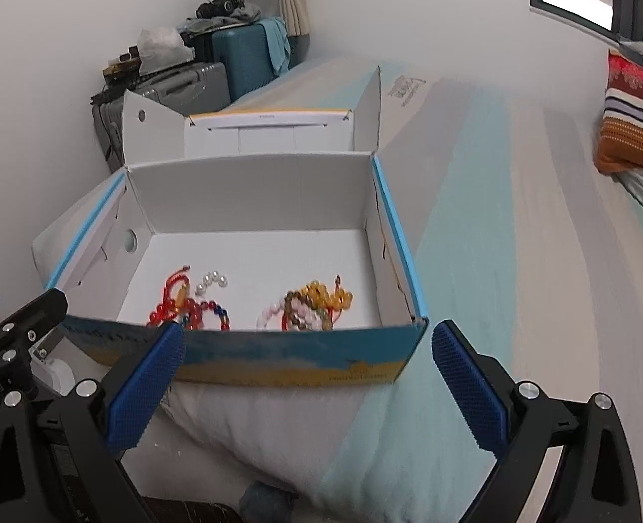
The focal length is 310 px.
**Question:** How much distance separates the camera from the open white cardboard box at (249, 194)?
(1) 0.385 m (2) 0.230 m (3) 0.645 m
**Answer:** (1) 0.385 m

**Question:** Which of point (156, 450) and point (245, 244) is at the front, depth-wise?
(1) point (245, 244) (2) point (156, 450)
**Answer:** (1) point (245, 244)

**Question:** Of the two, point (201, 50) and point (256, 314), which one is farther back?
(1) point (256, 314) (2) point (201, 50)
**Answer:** (2) point (201, 50)

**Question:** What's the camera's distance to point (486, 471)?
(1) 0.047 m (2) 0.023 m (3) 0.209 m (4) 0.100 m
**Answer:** (3) 0.209 m

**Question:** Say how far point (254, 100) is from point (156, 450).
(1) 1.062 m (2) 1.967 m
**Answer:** (1) 1.062 m

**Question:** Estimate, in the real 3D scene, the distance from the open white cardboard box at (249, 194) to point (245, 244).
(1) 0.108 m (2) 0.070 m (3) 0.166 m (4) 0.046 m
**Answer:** (2) 0.070 m

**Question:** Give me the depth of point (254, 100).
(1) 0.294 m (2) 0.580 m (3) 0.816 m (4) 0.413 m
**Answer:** (3) 0.816 m

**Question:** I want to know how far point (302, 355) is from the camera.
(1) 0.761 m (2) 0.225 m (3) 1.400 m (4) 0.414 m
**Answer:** (2) 0.225 m

